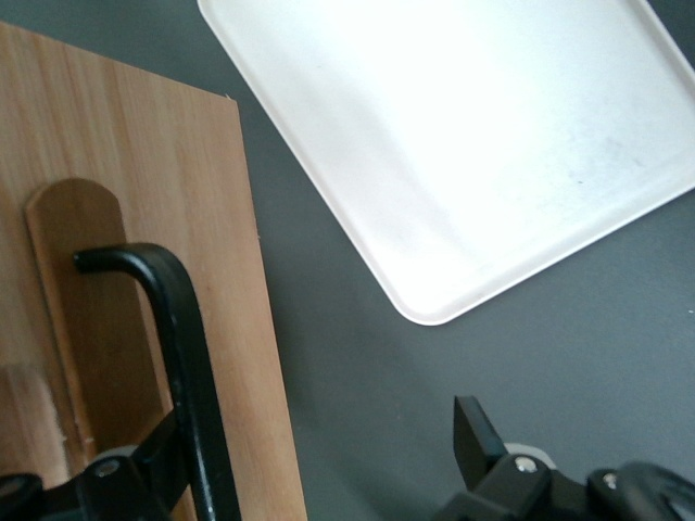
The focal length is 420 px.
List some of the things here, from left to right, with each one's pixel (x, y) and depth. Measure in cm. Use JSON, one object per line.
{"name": "wooden box with handle", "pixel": [171, 153], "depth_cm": 17.6}
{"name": "white plastic tray", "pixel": [465, 149], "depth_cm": 34.0}

